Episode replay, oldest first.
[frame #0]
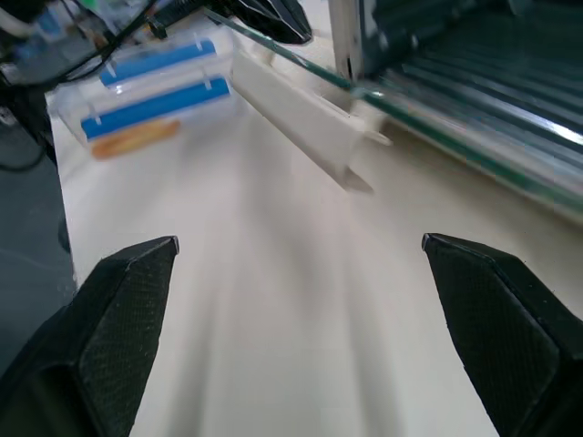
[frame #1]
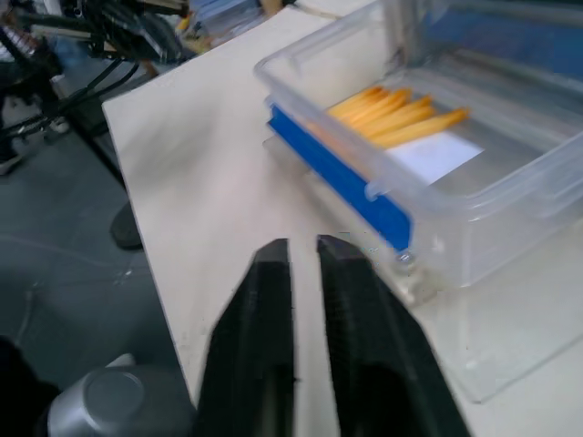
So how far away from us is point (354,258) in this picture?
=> 0.078 meters
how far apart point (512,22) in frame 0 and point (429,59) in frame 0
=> 0.081 meters
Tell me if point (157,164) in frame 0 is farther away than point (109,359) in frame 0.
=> Yes
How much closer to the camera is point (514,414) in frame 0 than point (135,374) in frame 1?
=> 0.317 meters
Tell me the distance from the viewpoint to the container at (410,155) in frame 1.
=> 0.238 meters
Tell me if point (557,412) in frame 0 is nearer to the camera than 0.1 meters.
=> Yes
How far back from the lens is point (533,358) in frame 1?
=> 0.156 meters
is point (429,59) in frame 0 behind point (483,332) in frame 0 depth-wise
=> Yes
